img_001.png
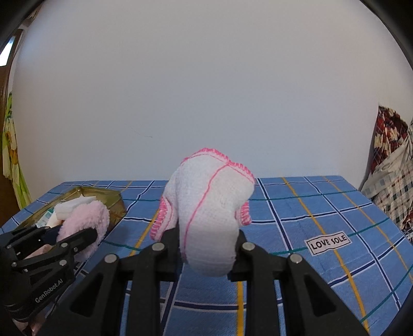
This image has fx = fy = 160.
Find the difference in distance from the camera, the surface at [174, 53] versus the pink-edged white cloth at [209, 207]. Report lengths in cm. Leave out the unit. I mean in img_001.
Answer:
25
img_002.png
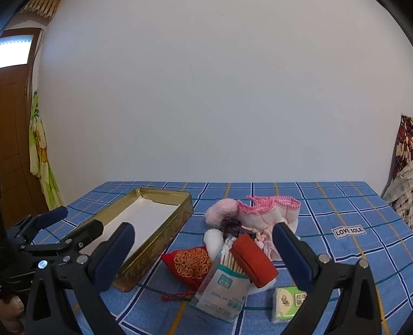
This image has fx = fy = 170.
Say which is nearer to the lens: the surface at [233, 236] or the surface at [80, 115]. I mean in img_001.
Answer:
surface at [233, 236]
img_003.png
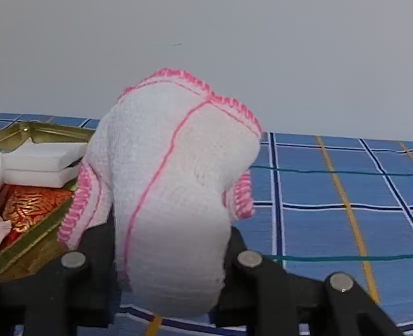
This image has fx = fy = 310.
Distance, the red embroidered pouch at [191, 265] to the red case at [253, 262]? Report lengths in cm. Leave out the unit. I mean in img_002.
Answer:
10
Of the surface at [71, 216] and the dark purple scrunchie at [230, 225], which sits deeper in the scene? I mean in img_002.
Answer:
surface at [71, 216]
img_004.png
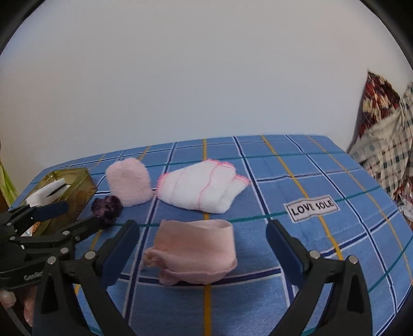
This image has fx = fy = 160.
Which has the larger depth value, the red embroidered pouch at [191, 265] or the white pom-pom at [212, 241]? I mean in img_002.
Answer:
white pom-pom
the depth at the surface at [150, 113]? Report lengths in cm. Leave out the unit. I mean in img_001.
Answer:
41
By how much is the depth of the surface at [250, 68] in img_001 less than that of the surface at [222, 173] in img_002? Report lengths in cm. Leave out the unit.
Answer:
25
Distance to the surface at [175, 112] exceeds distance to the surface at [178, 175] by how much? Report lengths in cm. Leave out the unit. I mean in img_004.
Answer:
16
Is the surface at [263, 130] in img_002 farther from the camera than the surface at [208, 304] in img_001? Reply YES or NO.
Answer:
YES
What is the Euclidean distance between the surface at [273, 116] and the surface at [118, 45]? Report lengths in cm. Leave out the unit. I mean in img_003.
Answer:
28
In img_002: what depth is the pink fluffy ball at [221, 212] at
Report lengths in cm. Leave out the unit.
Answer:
30
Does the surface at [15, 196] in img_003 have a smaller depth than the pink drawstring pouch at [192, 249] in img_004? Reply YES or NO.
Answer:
NO
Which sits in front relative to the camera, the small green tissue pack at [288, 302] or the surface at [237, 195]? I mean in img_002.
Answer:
small green tissue pack at [288, 302]
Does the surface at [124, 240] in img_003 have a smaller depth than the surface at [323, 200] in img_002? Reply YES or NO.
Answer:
YES
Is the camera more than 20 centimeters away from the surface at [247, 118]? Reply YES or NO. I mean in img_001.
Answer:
YES
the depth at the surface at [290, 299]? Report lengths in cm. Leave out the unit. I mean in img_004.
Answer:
10
